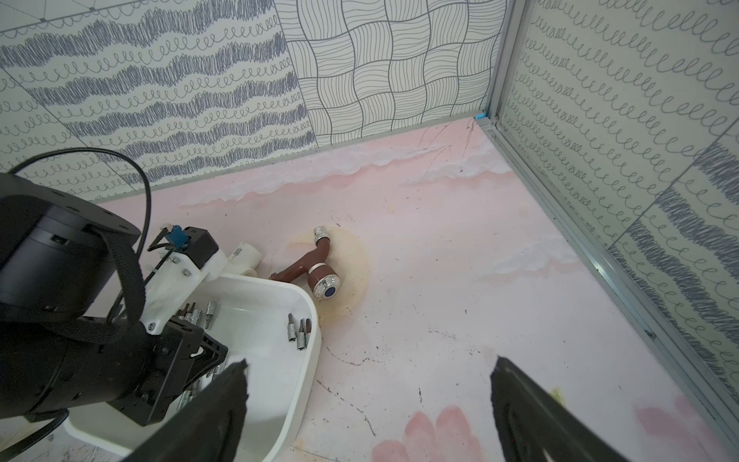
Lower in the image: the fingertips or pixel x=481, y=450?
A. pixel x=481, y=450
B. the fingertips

A. pixel x=481, y=450

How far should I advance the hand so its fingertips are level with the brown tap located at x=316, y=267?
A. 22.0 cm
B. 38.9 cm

A. 22.0 cm

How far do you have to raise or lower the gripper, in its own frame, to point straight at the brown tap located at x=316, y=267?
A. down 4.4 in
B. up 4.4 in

A. down 4.4 in

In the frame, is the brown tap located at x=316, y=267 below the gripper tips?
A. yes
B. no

B. no

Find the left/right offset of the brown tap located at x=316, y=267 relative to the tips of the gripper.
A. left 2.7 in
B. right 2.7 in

A. left 2.7 in

